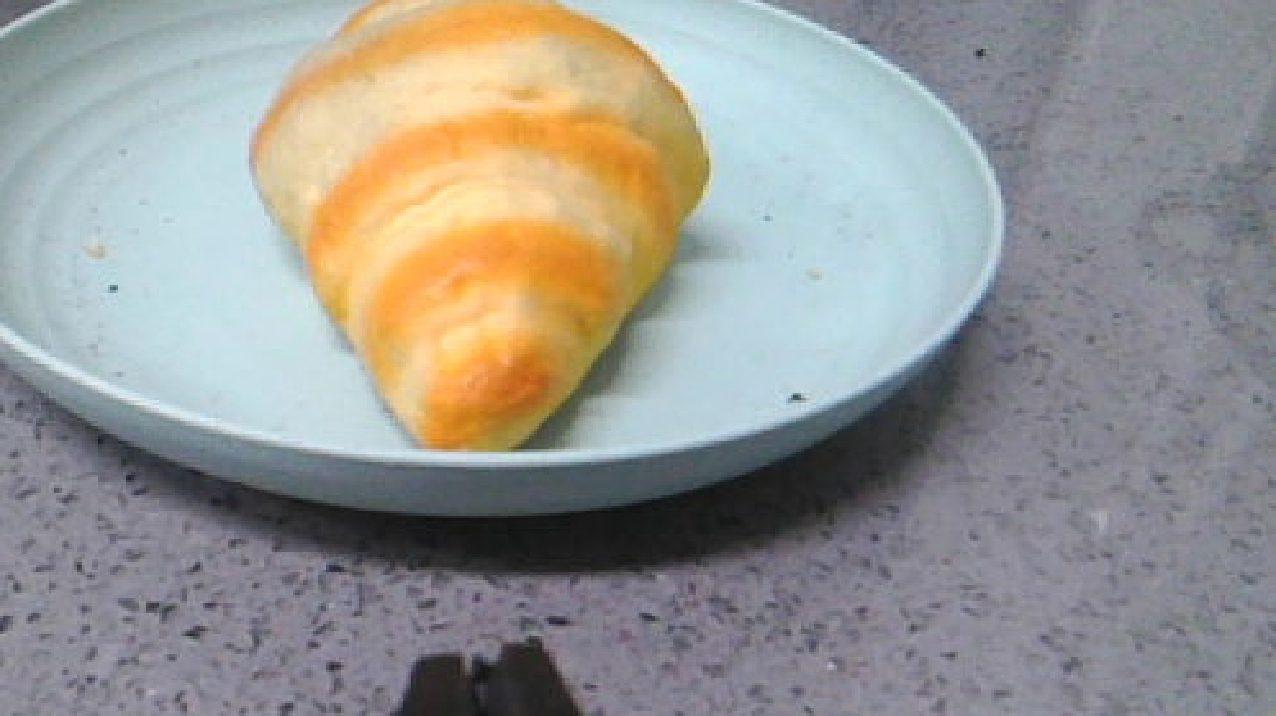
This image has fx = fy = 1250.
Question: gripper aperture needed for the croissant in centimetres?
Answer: ~7.4 cm

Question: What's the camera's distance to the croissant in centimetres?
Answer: ~20.2 cm

